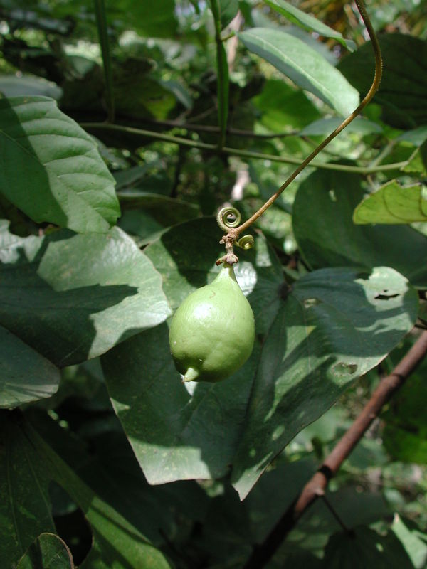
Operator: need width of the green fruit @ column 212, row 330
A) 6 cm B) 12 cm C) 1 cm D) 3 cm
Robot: D) 3 cm
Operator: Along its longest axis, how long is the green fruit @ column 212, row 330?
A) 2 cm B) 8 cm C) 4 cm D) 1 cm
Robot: C) 4 cm
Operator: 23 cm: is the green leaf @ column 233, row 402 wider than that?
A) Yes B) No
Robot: B) No
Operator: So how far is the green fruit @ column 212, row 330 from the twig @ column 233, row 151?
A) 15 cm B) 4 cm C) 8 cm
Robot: A) 15 cm
